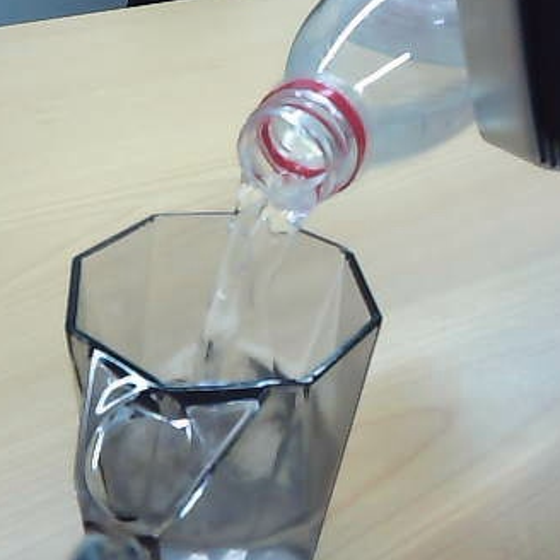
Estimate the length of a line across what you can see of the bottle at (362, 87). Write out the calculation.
Real size ≈ 4.9 cm
Opposite edges: (318, 8), (400, 156)
Size in the image = √((400 - 318)² + (156 - 8)²) = 169 px
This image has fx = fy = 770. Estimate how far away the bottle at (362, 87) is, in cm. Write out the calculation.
Distance = focal length · real size / size in the image = 770 · 4.9 / 169 = 22.3 cm
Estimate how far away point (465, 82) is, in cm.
21.7
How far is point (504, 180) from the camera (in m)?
0.472
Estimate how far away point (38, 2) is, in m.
1.910
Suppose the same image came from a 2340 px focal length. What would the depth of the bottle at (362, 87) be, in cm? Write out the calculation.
Distance = focal length · real size / size in the image = 2340 · 4.9 / 169 = 67.8 cm
